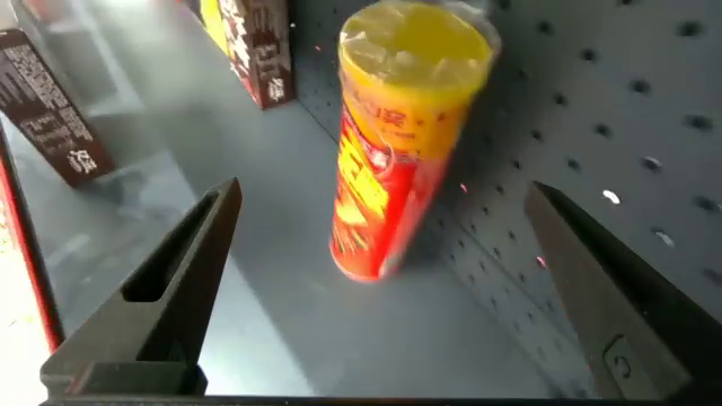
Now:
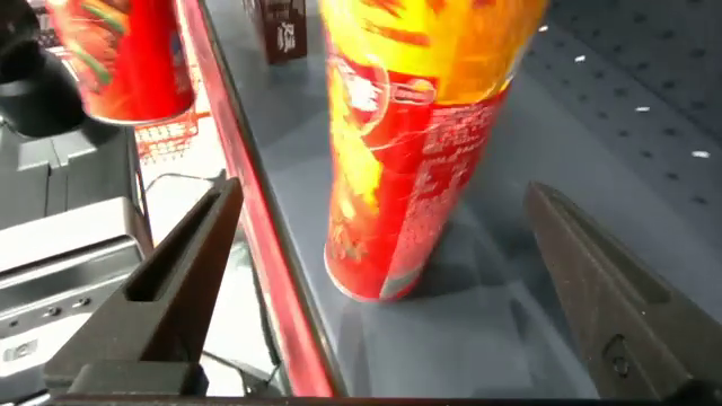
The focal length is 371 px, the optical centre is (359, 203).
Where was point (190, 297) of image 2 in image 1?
on the gripper
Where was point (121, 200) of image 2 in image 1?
out of view
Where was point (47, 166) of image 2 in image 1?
out of view
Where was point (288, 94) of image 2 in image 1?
[99, 214]
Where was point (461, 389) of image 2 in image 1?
out of view
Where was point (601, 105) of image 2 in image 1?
hidden
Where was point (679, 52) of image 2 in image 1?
hidden
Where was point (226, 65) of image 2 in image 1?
[25, 190]
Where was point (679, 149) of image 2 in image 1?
[458, 235]
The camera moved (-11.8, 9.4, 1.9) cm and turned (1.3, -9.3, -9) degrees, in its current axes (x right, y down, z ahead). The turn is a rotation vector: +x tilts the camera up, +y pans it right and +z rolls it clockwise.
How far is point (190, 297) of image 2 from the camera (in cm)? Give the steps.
In image 1: it moves with the camera, so can't triangulate
Depth by eye ≈ 8.2 cm
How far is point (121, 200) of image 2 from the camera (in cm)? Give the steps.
In image 1: out of view, so can't triangulate
Depth by eye ≈ 39.8 cm
